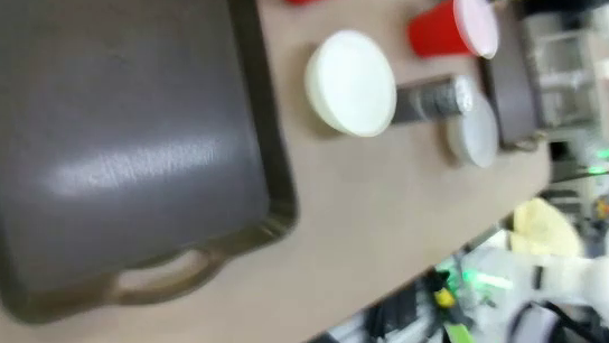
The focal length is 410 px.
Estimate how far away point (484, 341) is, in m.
0.961
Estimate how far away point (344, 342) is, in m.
0.677
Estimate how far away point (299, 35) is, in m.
0.432
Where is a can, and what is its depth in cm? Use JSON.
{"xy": [443, 98], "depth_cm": 43.2}
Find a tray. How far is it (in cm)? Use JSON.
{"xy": [130, 170], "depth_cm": 31.7}
